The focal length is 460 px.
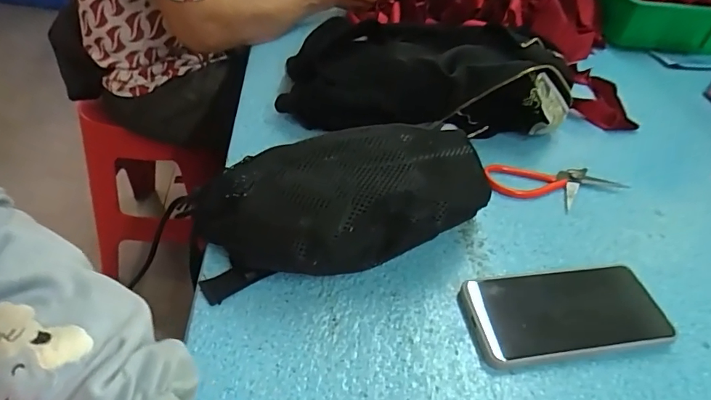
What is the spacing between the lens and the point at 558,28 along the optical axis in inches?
24.27

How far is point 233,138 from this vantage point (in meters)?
0.541

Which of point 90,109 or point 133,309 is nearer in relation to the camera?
point 133,309

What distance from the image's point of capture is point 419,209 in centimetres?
36.1

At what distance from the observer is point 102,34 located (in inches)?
28.45

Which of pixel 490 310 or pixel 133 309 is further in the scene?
pixel 490 310

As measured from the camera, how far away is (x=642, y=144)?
583mm

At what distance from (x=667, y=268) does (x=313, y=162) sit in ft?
1.139

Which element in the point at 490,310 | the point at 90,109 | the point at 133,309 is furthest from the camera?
the point at 90,109

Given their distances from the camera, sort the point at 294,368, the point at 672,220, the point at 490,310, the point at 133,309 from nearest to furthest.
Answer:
1. the point at 133,309
2. the point at 294,368
3. the point at 490,310
4. the point at 672,220

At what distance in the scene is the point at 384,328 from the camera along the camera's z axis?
1.198 feet

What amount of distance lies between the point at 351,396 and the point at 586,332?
0.192m

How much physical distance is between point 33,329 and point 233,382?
12.7 cm

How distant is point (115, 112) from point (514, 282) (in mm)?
773

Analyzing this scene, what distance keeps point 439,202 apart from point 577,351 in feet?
0.505

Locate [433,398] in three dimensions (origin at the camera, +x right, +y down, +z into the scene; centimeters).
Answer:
(5.5, 14.1, 32.9)

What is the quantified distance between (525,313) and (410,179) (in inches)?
5.59

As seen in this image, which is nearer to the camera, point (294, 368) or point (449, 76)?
point (294, 368)

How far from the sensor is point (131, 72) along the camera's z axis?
0.748 metres

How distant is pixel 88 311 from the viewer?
280mm

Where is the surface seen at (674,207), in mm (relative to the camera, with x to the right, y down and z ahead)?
(341, 8, 492)

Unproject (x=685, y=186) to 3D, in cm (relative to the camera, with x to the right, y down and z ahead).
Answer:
(37.6, -1.6, 52.4)

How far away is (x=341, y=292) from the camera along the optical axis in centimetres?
38.5
